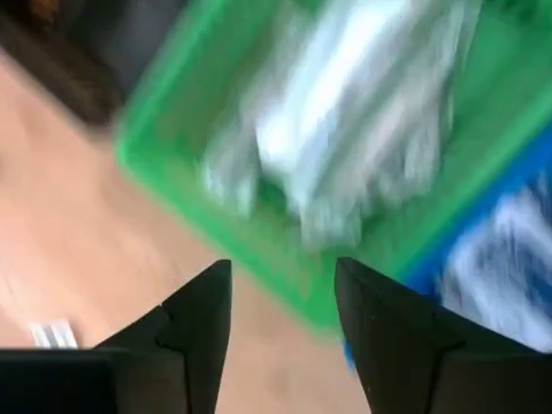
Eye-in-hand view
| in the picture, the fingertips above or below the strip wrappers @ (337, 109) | below |
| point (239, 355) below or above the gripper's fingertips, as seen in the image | below |
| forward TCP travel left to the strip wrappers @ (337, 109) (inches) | 2.0 |
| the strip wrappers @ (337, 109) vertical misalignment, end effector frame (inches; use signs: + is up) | 1.6 |
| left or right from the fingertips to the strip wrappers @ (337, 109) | right |
